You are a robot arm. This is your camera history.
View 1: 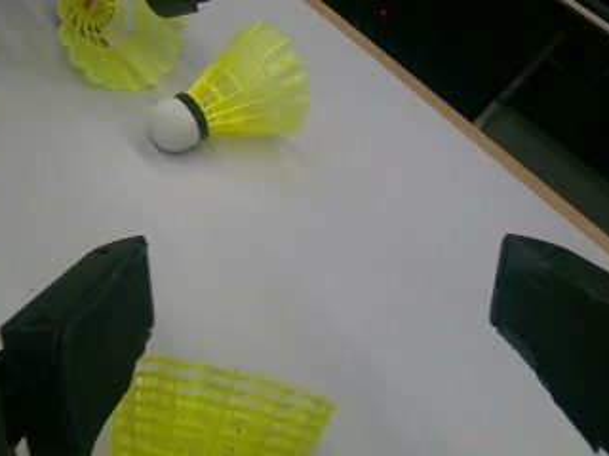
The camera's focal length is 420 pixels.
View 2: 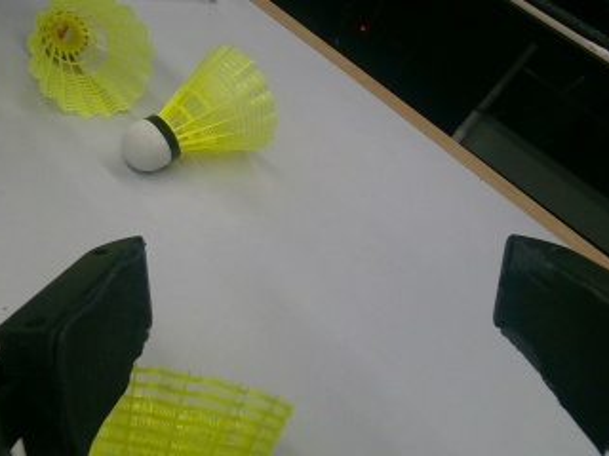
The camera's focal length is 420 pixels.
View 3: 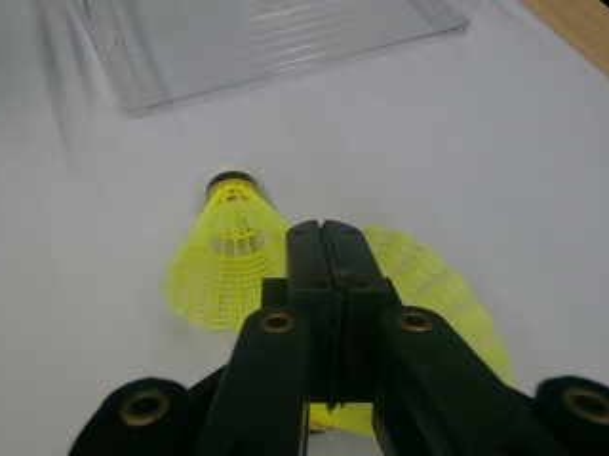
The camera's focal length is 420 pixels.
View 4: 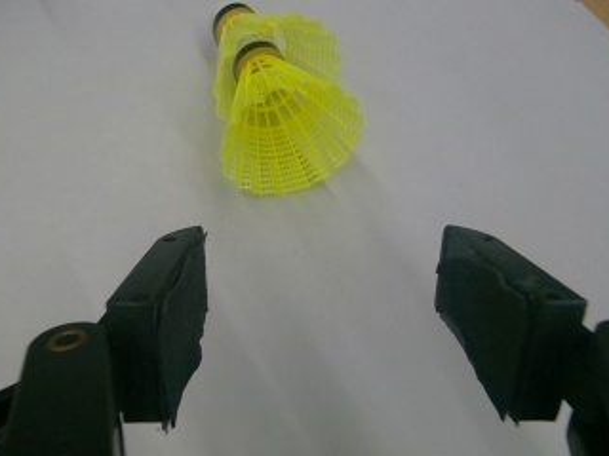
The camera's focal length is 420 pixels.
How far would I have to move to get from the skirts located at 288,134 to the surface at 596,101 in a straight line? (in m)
0.214 m
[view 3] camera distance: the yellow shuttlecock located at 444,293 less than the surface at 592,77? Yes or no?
yes
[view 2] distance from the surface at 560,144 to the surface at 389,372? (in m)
1.634 m
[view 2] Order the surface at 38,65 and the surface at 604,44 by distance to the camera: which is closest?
the surface at 38,65
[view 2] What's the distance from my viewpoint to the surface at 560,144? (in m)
1.526 m
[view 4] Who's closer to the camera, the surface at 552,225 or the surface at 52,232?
the surface at 52,232
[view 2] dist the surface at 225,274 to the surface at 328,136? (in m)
0.179 m
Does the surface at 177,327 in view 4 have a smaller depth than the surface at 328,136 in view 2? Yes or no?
yes
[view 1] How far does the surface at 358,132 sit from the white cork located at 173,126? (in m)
0.161 m
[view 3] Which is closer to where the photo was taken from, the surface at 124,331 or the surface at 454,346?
the surface at 454,346
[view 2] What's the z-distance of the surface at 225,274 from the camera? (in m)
0.199 m
